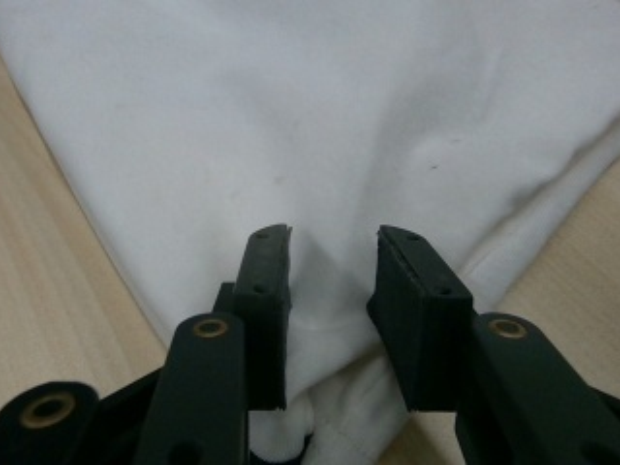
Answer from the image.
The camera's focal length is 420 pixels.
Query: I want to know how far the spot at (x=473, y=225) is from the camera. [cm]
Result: 10.0 cm
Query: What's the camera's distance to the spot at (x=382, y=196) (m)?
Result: 0.111 m
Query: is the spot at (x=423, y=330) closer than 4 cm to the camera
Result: no
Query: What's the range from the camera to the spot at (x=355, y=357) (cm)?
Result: 8.9 cm
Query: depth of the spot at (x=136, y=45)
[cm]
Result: 16.4 cm
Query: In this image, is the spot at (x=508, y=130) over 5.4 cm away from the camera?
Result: yes
